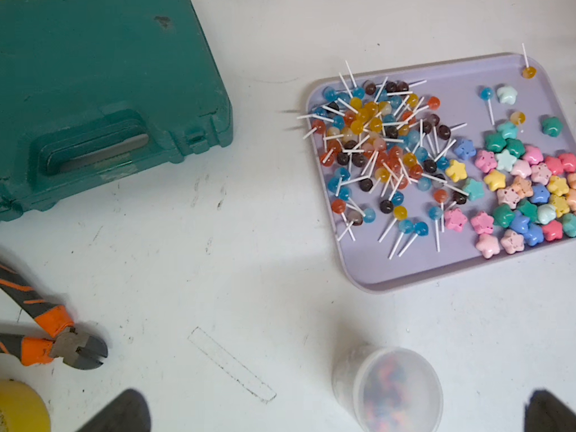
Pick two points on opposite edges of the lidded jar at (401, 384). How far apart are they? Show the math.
Actual span ≈ 5.5 cm
Endpoints: (357, 423), (428, 362)
Apparent span = √((428 − 357)² + (423 − 362)²) = 94 px
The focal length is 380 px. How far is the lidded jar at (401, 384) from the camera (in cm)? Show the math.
Distance = focal length × actual span / apparent span = 380 × 5.5 / 94 = 22.2 cm
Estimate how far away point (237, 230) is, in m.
0.366
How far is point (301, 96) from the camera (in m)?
0.423
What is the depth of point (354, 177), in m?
0.398
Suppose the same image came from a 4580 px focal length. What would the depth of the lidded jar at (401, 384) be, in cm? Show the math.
Distance = focal length × actual span / apparent span = 4580 × 5.5 / 94 = 268.0 cm
